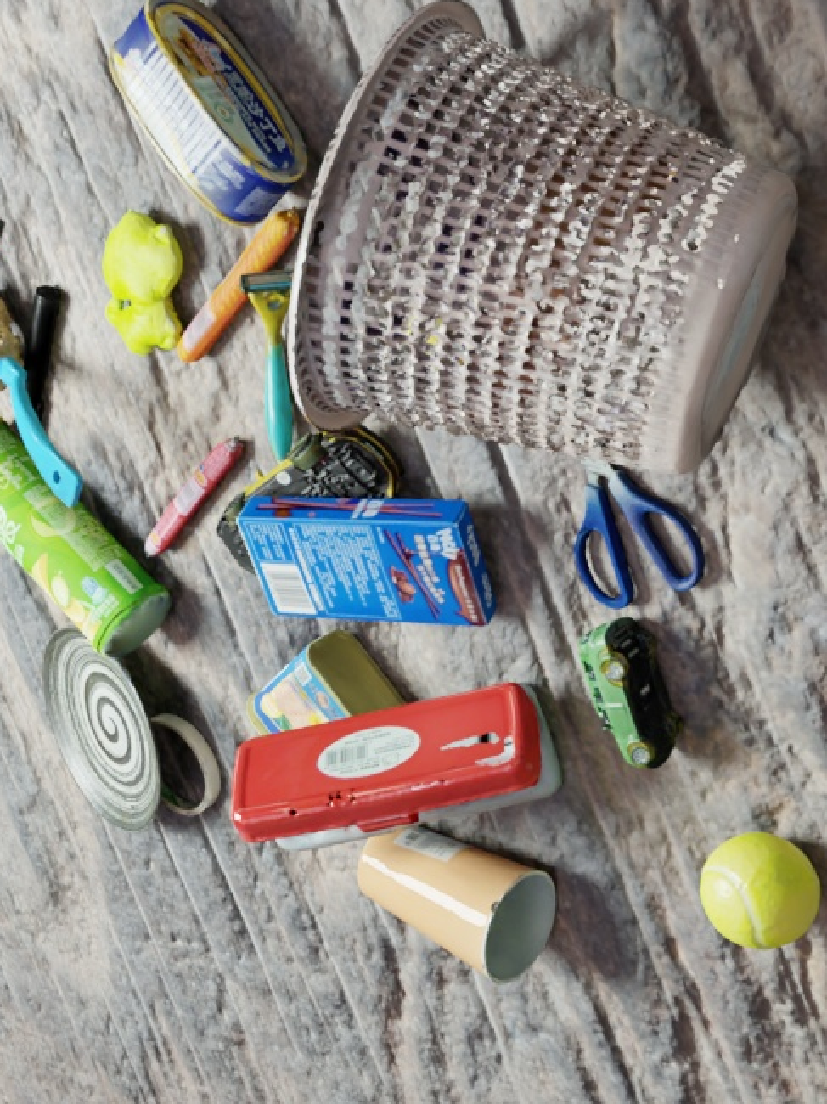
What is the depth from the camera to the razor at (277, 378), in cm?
102.7
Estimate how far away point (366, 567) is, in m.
0.984
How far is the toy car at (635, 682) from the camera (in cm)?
91.9
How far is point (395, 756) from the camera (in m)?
0.957
